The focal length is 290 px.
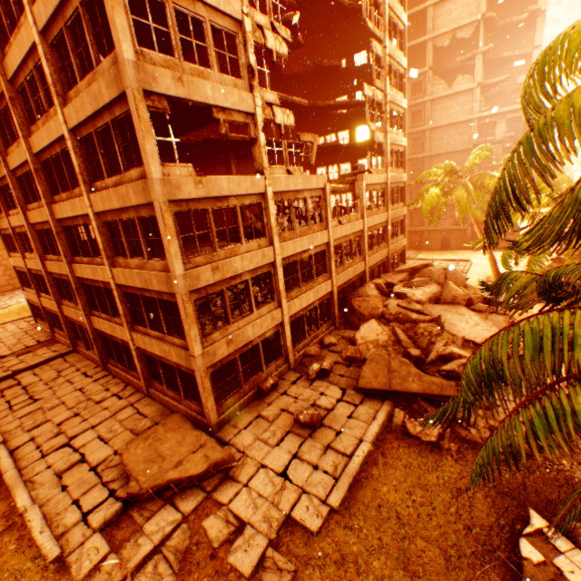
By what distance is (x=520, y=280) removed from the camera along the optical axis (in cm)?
375

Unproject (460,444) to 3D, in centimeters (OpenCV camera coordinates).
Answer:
(612, 553, 1044)

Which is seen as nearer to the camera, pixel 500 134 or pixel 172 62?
pixel 172 62

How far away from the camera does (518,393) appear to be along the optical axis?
3420 mm

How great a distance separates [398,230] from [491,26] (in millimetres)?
26881

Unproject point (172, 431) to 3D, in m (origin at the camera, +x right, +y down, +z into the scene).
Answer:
(-4.49, 5.39, 11.10)

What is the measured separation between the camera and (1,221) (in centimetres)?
2223

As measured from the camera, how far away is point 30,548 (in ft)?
26.0

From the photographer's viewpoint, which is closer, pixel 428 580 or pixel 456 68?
pixel 428 580

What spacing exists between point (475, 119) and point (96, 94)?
38.8 meters

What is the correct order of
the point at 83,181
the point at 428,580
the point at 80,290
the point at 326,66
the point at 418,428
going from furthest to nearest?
the point at 326,66 → the point at 80,290 → the point at 83,181 → the point at 418,428 → the point at 428,580

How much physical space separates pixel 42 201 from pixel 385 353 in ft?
63.7

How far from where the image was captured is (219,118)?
1045 cm

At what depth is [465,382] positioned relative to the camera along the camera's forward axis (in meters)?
2.93

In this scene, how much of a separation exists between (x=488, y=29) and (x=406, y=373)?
42732mm

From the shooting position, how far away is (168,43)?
12.0 m

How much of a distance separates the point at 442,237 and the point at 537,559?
47.9 m

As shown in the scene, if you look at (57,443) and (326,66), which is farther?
(326,66)

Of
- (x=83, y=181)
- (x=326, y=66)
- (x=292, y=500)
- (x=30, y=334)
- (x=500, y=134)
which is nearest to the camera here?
(x=292, y=500)

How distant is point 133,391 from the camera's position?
14.7 metres

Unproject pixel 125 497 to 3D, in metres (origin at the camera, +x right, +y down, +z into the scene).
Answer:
(-5.22, 6.57, 9.20)

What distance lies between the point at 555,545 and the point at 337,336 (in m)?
11.7

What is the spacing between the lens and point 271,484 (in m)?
9.06
